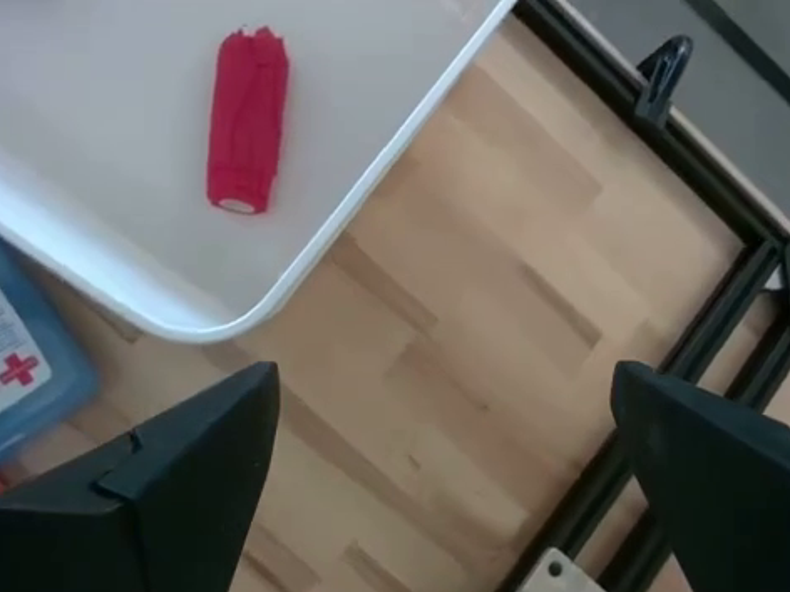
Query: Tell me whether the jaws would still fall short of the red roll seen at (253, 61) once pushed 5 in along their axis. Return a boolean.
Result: True
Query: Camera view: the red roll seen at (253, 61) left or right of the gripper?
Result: Left.
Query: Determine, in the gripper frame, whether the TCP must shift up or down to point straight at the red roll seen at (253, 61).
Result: Up.
